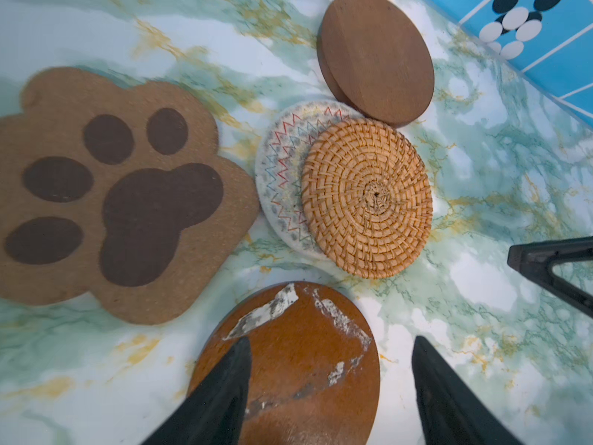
the crochet coaster located at x=282, y=173 z-depth (mm): 160
the rattan coaster located at x=367, y=198 distance to camera (mm): 168
the point at x=545, y=128 vs the point at x=341, y=105 farther: point at x=545, y=128
estimated depth of the point at x=176, y=16 (mm): 160
distance camera to the point at x=58, y=140 (mm): 133
the point at x=422, y=292 range from camera (mm): 186
the point at x=166, y=42 z-depth (mm): 157
distance camera to the point at x=324, y=28 (mm): 176
